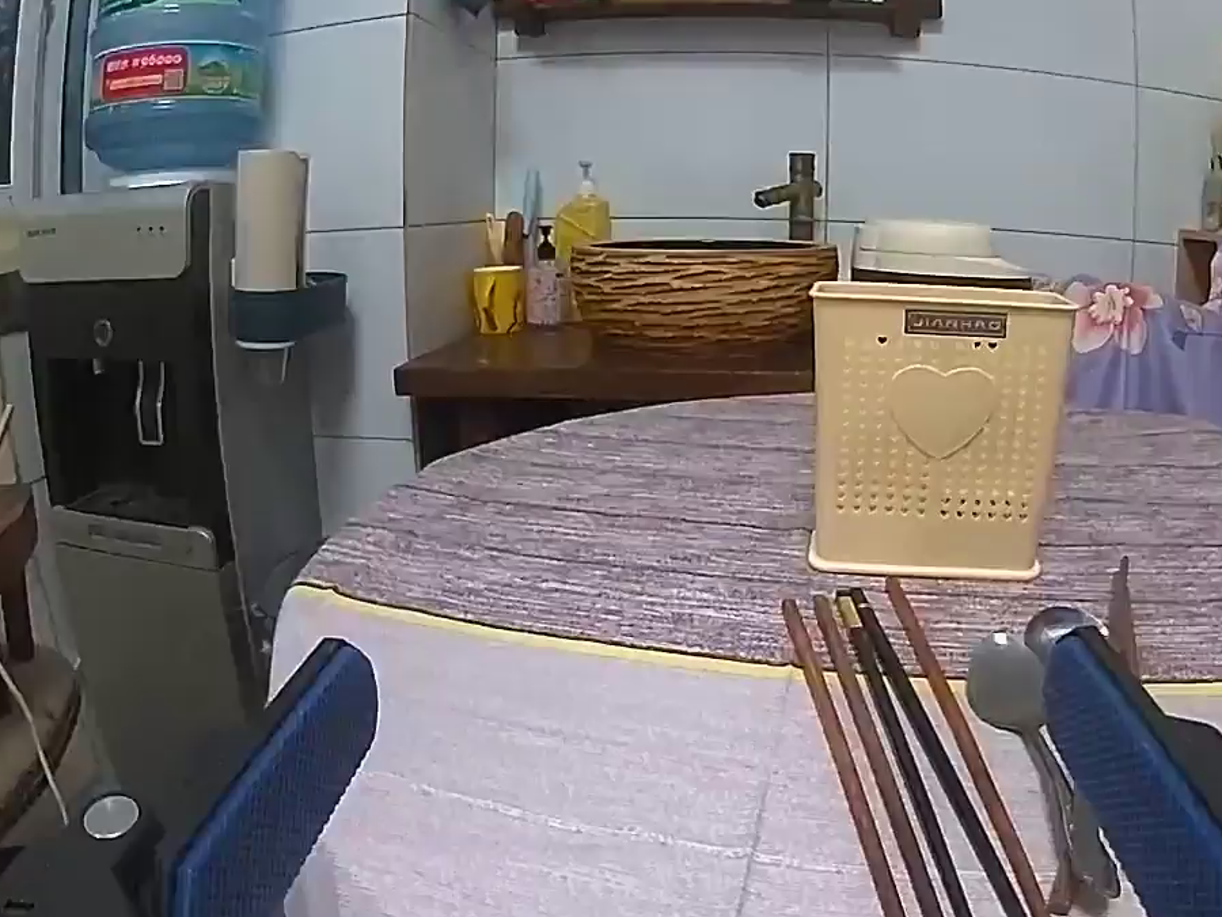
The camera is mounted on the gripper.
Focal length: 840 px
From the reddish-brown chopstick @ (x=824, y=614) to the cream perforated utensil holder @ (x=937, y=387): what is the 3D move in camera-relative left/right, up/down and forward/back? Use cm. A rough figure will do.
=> 6 cm right, 11 cm up and 2 cm forward.
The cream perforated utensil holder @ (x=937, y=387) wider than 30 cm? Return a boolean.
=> False
